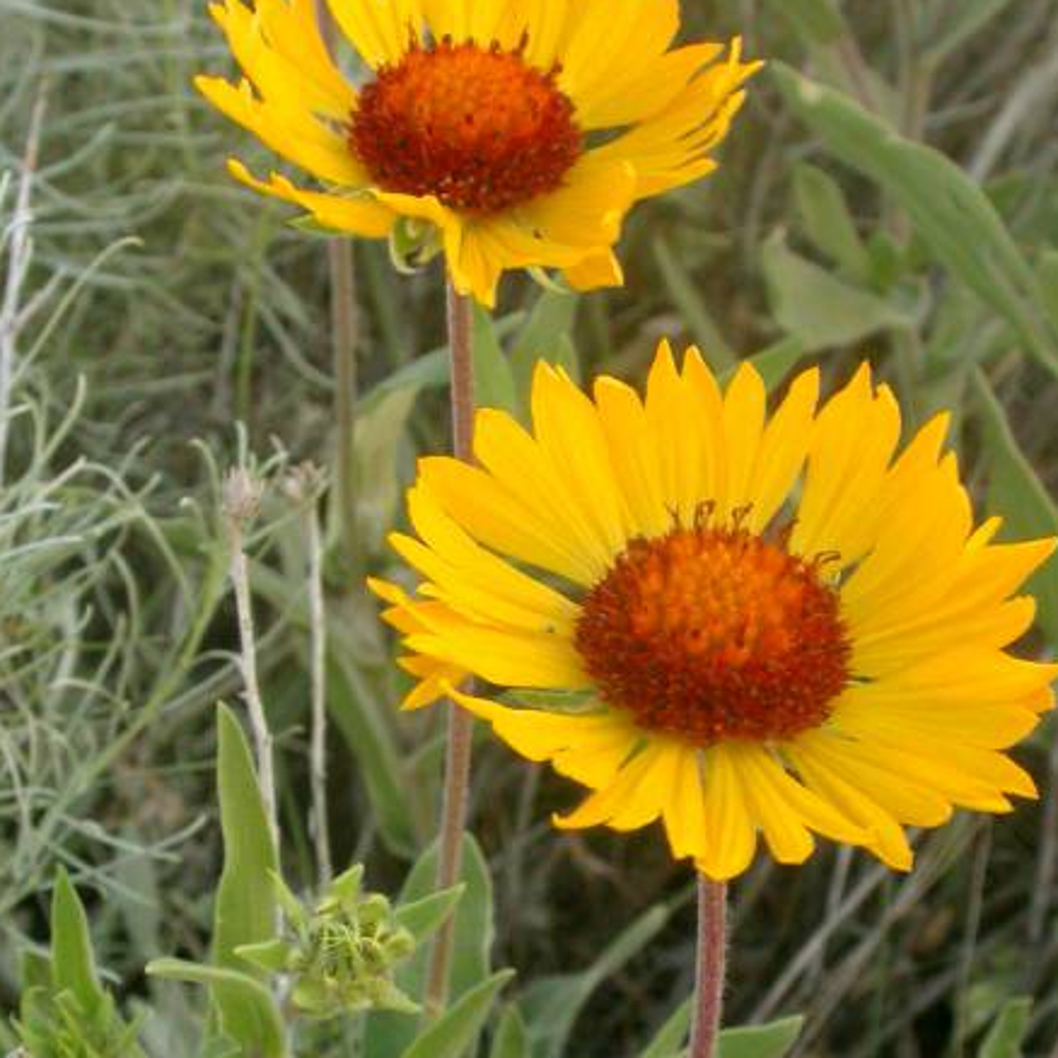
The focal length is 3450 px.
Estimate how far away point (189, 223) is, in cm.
56.8
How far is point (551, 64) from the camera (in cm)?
43.4
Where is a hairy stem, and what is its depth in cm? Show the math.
Location: (452, 713)
Edges: (438, 1003), (460, 293)
Span in pixels = √((460 - 438)² + (1003 - 293)²) = 710 px
Physical span ≈ 8.5 cm
Distance = focal length · physical span / span in pixels = 3450 · 8.5 / 710 = 41.3 cm
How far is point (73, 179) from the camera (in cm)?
58.4
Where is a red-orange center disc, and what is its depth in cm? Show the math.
Location: (713, 636)
Edges: (580, 609), (846, 663)
Span in pixels = √((846 - 580)² + (663 - 609)²) = 271 px
Physical span ≈ 3.0 cm
Distance = focal length · physical span / span in pixels = 3450 · 3.0 / 271 = 38.2 cm
